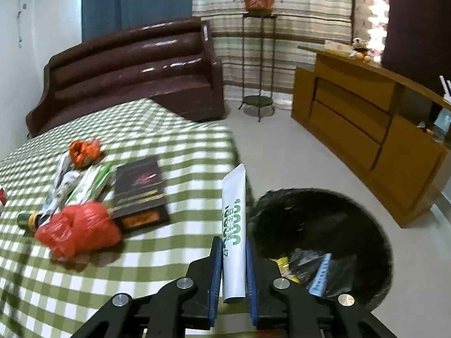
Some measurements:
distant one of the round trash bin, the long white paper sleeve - The round trash bin.
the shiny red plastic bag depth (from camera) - 14 cm.
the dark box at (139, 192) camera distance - 19 cm.
